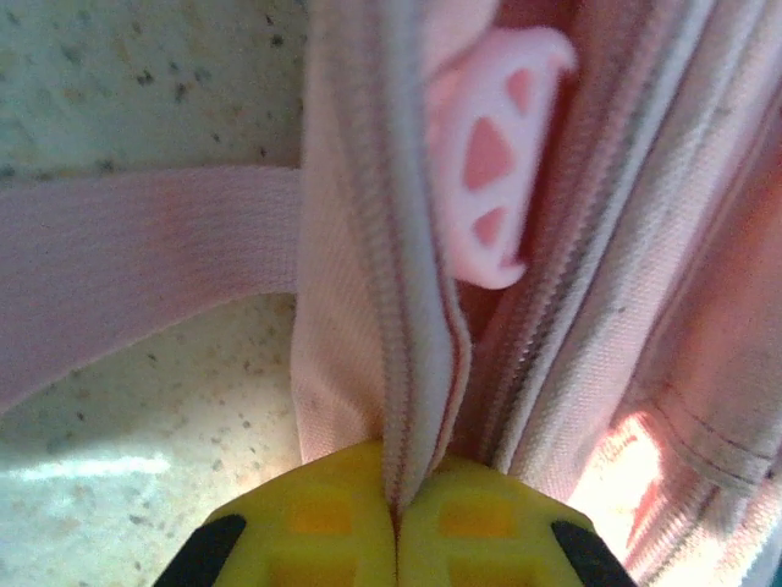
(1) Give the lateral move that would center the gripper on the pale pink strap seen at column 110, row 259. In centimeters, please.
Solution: 4 cm left.
